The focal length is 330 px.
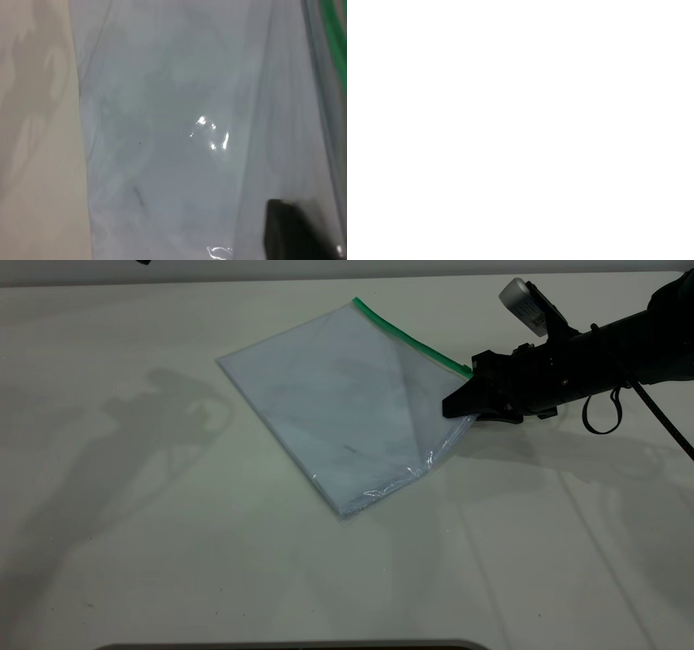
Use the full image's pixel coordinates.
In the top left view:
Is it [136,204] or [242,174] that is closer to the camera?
[242,174]

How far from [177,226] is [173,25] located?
127 millimetres

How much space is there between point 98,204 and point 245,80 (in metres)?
0.16

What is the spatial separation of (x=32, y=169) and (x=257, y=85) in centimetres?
27.3

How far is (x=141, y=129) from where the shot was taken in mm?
230

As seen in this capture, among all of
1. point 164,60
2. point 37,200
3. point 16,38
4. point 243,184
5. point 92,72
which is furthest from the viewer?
point 16,38

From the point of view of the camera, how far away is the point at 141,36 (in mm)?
237

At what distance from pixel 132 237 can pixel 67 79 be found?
16.6 centimetres

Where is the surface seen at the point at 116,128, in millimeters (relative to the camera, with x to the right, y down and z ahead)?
(-41, -3, 252)

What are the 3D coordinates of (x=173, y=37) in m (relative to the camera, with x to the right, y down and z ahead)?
(0.002, -0.061, 0.213)

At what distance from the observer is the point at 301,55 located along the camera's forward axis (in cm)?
15.8

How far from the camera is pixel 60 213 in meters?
0.30

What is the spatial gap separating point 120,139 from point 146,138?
0.03 m

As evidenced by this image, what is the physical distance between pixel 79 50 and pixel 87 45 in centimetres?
1.3

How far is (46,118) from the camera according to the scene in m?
0.34

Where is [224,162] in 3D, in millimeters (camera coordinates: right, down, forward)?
(30, 16, 182)

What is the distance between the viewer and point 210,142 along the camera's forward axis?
7.39 inches

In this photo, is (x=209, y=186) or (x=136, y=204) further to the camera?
(x=136, y=204)

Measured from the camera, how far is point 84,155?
0.28 m

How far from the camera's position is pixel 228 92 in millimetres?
181

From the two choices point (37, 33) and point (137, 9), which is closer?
point (137, 9)

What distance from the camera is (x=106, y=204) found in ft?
0.84

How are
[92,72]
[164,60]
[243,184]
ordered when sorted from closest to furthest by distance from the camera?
[243,184] → [164,60] → [92,72]
